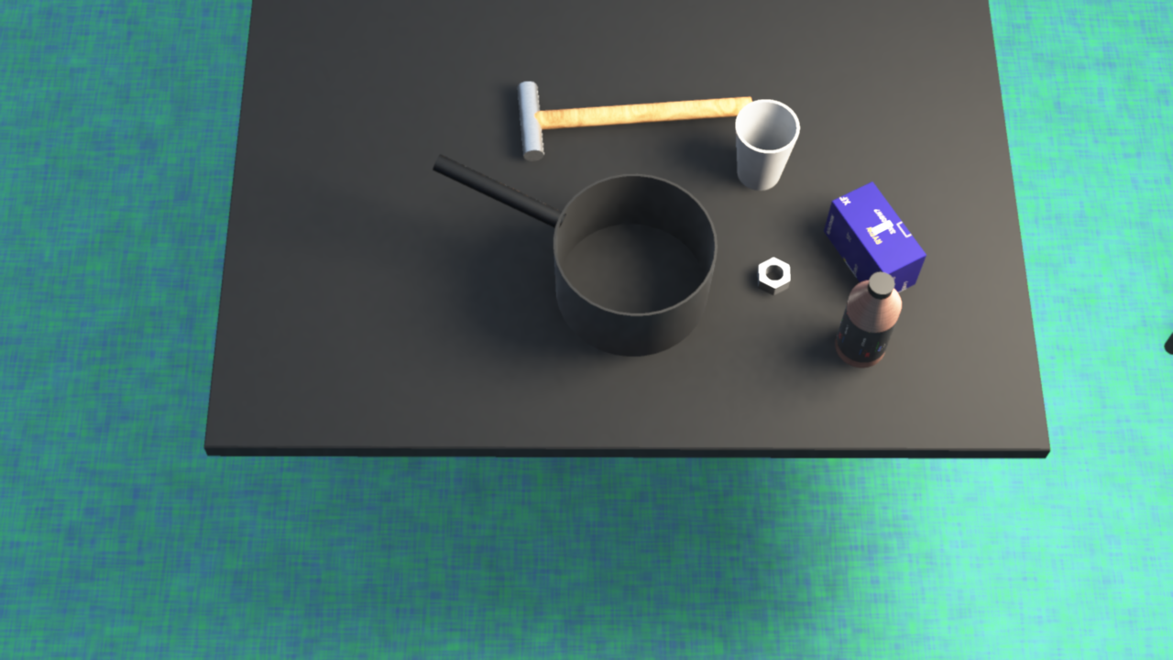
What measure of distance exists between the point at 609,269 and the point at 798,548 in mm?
700

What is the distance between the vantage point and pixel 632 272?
219.7 centimetres

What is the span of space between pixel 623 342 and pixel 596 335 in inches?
1.41

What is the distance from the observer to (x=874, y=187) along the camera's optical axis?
7.141 ft

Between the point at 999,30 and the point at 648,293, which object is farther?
the point at 999,30

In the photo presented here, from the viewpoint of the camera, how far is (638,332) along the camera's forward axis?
208.4 cm

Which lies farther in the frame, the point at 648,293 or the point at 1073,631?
the point at 1073,631

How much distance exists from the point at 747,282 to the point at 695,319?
4.10 inches

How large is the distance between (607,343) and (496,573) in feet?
2.149

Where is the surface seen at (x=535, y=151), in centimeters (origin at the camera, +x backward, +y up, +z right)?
(-225.8, 23.5, -6.7)

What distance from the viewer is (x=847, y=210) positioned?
7.087ft

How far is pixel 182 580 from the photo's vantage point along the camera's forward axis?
2.634 m

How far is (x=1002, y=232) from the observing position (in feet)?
7.342

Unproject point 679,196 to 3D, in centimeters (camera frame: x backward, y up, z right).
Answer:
(-214.0, 16.6, 11.6)

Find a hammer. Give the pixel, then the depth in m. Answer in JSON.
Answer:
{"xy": [609, 115], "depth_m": 2.284}

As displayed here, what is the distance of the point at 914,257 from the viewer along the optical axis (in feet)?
6.990

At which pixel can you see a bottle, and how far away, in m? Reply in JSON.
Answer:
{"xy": [868, 321], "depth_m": 2.042}

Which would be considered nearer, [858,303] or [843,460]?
[858,303]

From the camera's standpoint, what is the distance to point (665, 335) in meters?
2.109
